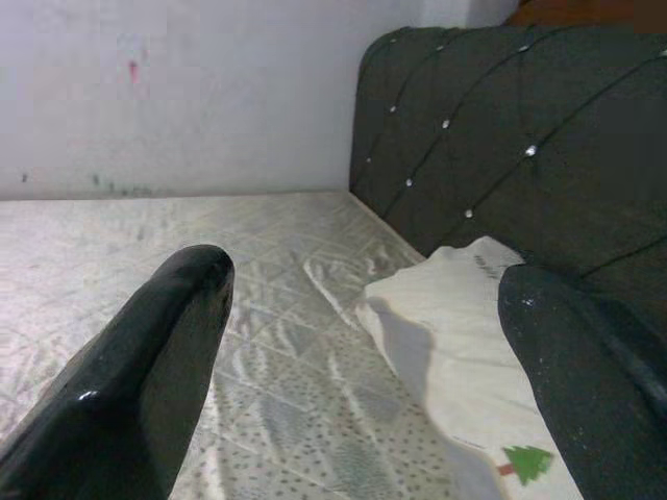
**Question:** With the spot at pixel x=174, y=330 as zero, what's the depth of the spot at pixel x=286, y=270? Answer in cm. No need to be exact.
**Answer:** 94 centimeters

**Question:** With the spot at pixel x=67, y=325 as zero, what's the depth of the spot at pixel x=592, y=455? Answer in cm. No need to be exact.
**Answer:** -68 centimeters

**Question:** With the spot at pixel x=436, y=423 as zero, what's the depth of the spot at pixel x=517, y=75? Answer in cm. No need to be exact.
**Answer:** 26 centimeters

